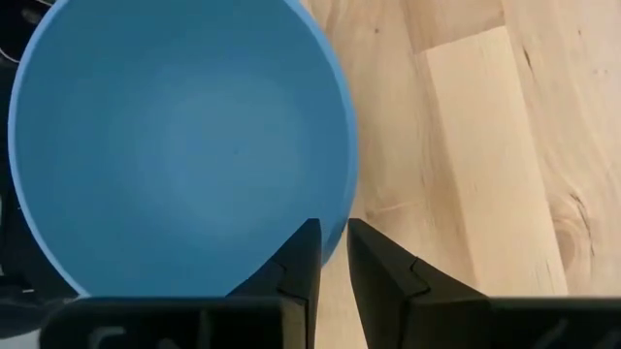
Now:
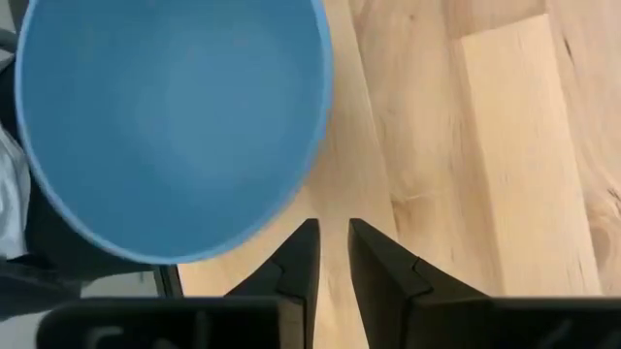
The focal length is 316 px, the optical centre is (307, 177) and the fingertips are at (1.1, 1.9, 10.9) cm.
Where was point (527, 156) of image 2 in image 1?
[494, 166]
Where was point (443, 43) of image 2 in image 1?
[409, 56]
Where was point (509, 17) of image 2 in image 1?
[471, 29]
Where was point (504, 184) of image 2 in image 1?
[473, 194]
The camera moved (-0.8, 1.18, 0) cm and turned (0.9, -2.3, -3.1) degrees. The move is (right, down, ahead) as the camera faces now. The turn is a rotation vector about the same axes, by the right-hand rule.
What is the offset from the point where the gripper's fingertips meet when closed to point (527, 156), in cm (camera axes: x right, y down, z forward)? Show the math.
In image 1: (494, 166)
Lens distortion: small
With the camera's turn undone = (494, 166) rotated by (-0.9, 2.3, 3.1) degrees = (512, 181)
Disparity in y = 181 - 156 = 25 px
Pixels from centre = 181 - 177 = 4 px
Depth = (focal length * move down - pixels from centre * move ahead) / disparity = (316 * 1.18 - 4 * 0) / 25 = (372.88 - 0) / 25 = 372.88 / 25 = 14.9 cm
Right of the camera = (x - centre x) * depth / focal length = (527 - 307) * 14.9 / 316 = 10.4 cm
Down from the camera = (y - centre y) * depth / focal length = (156 - 177) * 14.9 / 316 = -1.0 cm
Offset = (right, down, depth) - fingertips = (10.4, -1.0, 14.9) - (1.1, 1.9, 10.9) = (9.3, -2.9, 4.0) cm
Is that point where the fingertips would close? no
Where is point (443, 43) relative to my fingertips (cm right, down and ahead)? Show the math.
In image 1: (409, 56)
Lens distortion: small
With the camera's turn undone = (409, 56) rotated by (-0.9, 2.3, 3.1) degrees = (429, 66)
Disparity in y = 66 - 43 = 23 px
Pixels from centre = 66 - 177 = -111 px
Depth = (focal length * move down - pixels from centre * move ahead) / disparity = (316 * 1.18 - (-111) * 0) / 23 = (372.88 - 0) / 23 = 372.88 / 23 = 16.2 cm
Right of the camera ~ 7.1 cm
Down from the camera ~ -7.0 cm
Offset = (right, down, depth) - fingertips = (7.1, -7.0, 16.2) - (1.1, 1.9, 10.9) = (6.0, -8.9, 5.3) cm
Is that point where the fingertips would close? no
